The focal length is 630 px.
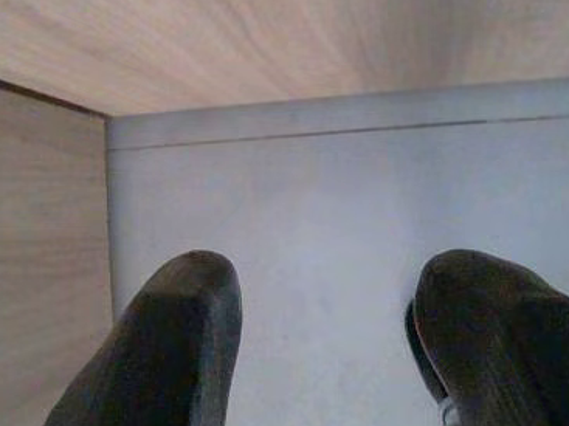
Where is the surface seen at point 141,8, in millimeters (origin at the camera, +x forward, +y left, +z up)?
(347, 78, 112)

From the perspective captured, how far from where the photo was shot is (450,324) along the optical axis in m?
0.088

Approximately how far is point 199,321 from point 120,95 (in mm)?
552

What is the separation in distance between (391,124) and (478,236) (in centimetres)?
15.1

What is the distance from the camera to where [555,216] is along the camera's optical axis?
644mm

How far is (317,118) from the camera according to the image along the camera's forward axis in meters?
0.687

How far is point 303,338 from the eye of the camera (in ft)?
2.290

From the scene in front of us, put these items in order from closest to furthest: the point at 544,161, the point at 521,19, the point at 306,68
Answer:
the point at 521,19
the point at 306,68
the point at 544,161

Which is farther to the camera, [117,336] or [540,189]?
[540,189]

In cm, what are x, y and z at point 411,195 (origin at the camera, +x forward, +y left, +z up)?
(67.1, -13.8, 1.8)

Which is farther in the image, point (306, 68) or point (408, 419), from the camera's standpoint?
point (408, 419)

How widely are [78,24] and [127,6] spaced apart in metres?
0.041

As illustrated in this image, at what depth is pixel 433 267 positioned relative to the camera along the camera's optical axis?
9.9 centimetres

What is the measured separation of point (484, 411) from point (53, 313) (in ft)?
1.930

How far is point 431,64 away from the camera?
529 millimetres

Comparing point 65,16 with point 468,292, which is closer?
point 468,292

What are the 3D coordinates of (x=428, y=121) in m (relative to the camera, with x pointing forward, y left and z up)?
(0.665, -0.154, 0.097)

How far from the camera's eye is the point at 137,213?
0.737 metres

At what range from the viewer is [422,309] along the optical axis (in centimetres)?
10.2

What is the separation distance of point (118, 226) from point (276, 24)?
41.8cm

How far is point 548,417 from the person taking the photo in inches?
2.40

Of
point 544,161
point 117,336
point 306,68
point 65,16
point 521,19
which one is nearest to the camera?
point 117,336

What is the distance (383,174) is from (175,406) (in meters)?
0.631
